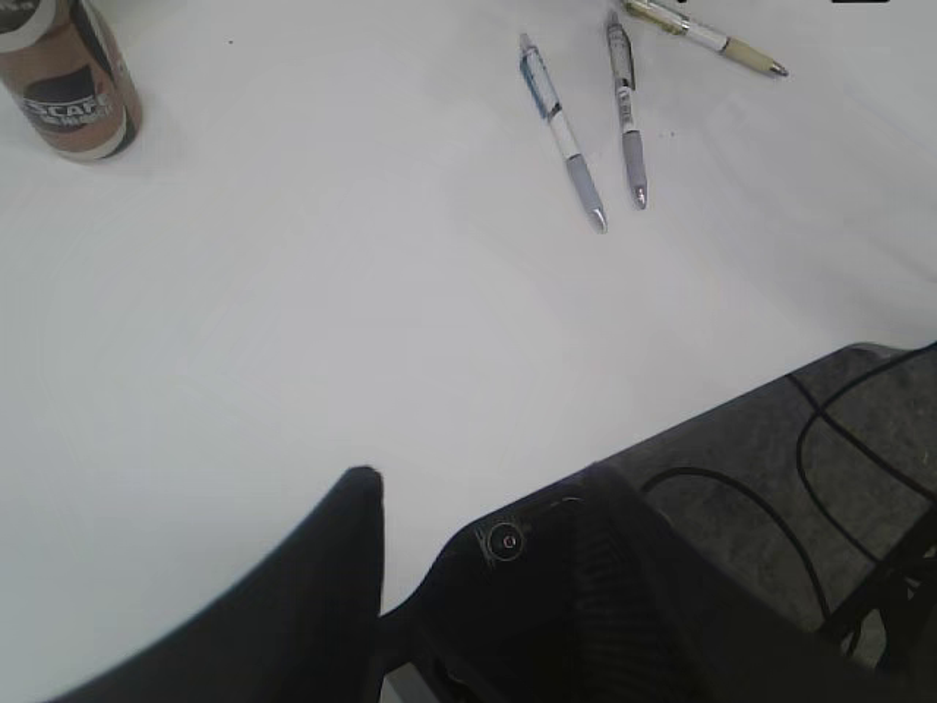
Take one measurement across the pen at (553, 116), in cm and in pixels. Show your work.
Physical size ≈ 14.7 cm
Opposite edges: (520, 38), (603, 232)
Apparent size = √((603 − 520)² + (232 − 38)²) = 211 px
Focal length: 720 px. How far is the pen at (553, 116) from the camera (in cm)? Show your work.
Depth = focal length × physical size / apparent size = 720 × 14.7 / 211 = 50.2 cm
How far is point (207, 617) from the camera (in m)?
0.076
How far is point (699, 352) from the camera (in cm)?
47.1
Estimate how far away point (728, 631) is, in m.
0.072
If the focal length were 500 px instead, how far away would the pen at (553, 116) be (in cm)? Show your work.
Depth = focal length × physical size / apparent size = 500 × 14.7 / 211 = 34.8 cm
